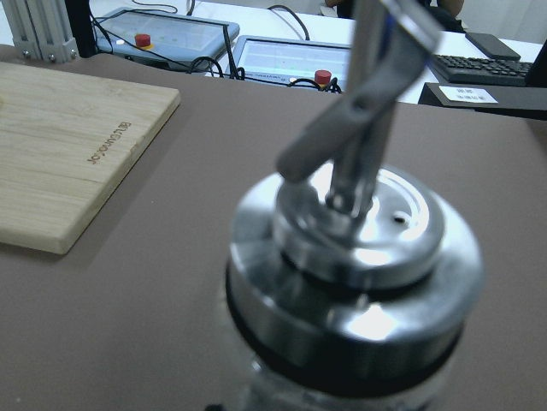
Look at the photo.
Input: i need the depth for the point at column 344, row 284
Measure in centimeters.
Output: 15.7 centimeters
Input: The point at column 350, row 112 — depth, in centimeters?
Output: 13.6 centimeters
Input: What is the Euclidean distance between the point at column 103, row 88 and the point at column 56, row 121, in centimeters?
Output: 7.6 centimeters
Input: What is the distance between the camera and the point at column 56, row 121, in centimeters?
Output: 37.8 centimeters
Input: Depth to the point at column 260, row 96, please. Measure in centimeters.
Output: 48.3 centimeters
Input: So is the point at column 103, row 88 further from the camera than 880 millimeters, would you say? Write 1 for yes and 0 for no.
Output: 0
